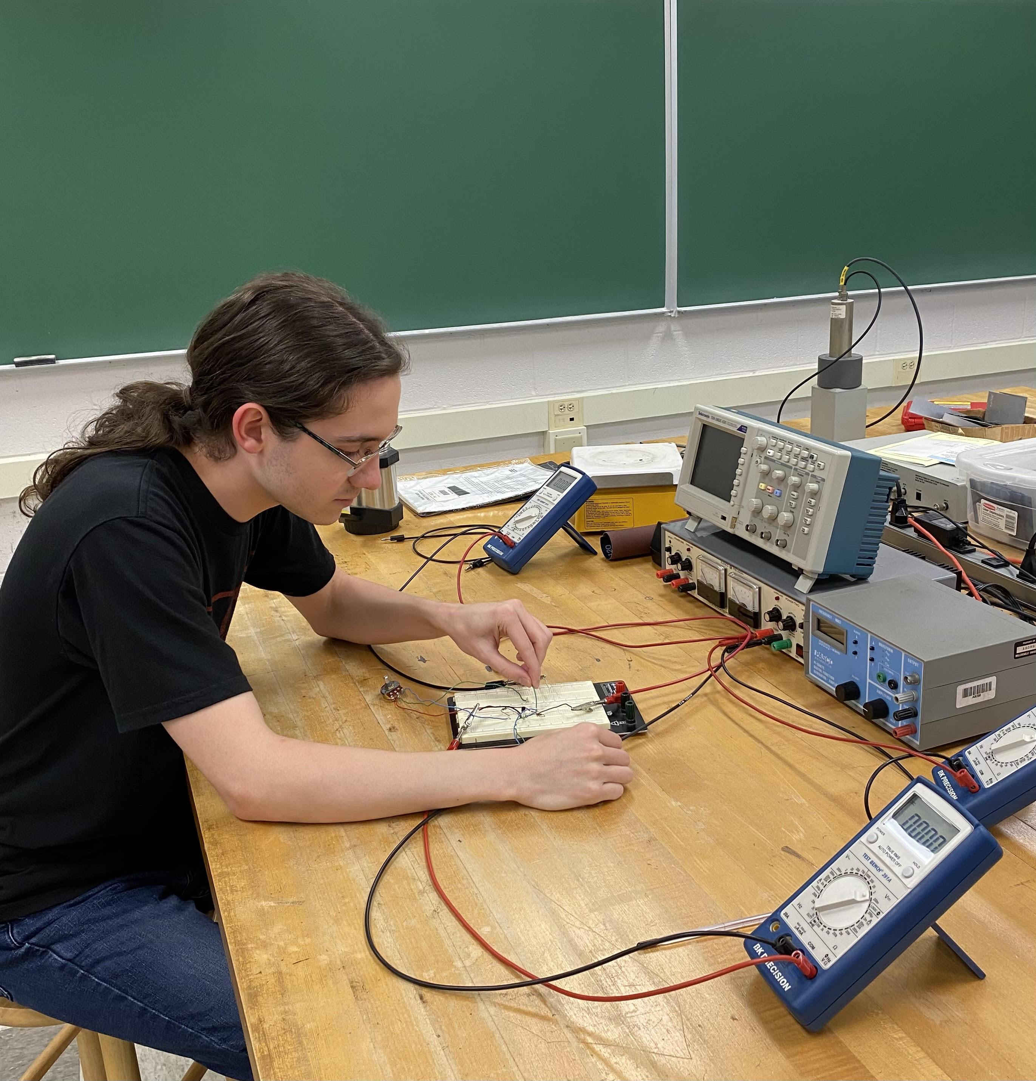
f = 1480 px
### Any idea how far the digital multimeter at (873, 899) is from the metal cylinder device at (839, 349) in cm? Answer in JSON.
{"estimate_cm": 120}

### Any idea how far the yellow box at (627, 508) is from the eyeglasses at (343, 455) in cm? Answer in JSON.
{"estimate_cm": 66}

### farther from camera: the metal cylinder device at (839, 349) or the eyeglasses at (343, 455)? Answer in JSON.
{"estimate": "metal cylinder device"}

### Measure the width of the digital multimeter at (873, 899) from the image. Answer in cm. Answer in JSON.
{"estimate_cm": 9}

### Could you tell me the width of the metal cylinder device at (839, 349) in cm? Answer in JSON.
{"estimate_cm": 7}

